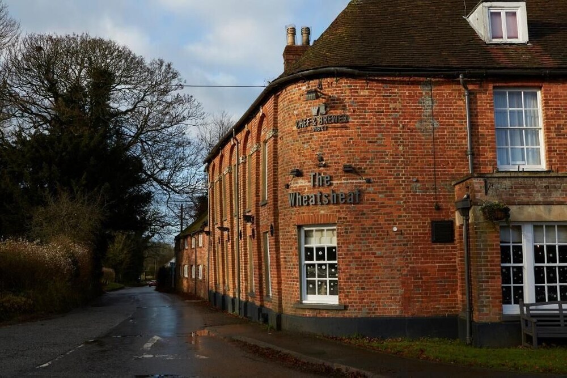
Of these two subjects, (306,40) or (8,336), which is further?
(306,40)

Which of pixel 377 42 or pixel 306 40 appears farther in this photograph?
pixel 306 40

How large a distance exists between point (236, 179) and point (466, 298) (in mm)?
11938

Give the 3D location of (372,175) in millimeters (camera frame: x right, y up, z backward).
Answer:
(2099, 308, -13766)

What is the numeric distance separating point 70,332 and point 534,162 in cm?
1306

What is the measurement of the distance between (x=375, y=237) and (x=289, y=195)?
2.53 metres

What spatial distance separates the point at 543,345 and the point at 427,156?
4823mm

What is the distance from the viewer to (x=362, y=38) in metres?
15.0

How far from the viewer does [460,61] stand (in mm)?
14172

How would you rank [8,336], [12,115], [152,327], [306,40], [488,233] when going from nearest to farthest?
1. [488,233]
2. [8,336]
3. [152,327]
4. [306,40]
5. [12,115]

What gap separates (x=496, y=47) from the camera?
1502 cm

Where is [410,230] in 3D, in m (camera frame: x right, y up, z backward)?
(2.97, -0.97, -13.59)

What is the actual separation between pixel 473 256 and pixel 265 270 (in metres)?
7.27

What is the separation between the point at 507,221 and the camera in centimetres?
1242

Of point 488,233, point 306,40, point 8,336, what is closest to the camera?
point 488,233

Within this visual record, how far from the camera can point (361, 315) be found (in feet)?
44.2

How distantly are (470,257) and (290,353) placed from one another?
14.9 feet

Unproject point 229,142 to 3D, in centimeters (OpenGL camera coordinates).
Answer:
(-219, 190, -2381)

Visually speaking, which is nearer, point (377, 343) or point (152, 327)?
point (377, 343)

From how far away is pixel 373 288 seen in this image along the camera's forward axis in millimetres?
13484

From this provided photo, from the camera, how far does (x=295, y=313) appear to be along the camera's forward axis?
14586mm

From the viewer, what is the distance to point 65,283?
2448cm

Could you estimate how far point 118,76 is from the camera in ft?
114
